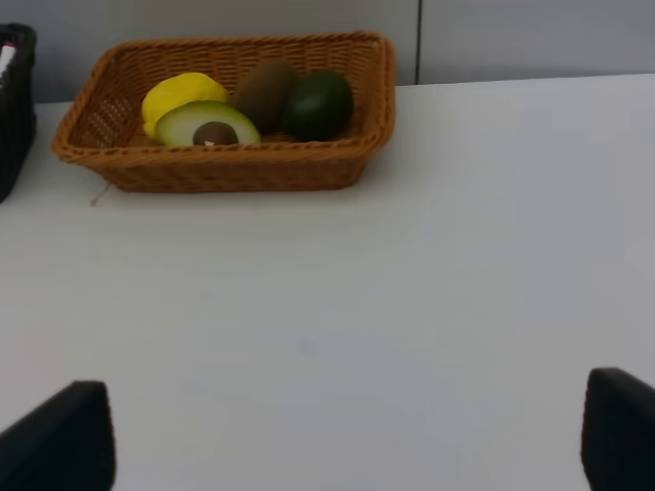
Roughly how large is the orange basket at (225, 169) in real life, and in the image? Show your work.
True size ≈ 28.8 cm
Opposite edges: (60, 122), (395, 108)
Size in pixels = √((395 − 60)² + (122 − 108)²) = 335 px
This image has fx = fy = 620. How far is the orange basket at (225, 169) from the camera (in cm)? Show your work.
Depth = focal length × true size / size in pixels = 620 × 28.8 / 335 = 53.3 cm
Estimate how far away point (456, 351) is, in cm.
43.7
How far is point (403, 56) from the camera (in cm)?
67.6
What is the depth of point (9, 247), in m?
0.542
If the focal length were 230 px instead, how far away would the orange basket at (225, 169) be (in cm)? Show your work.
Depth = focal length × true size / size in pixels = 230 × 28.8 / 335 = 19.8 cm
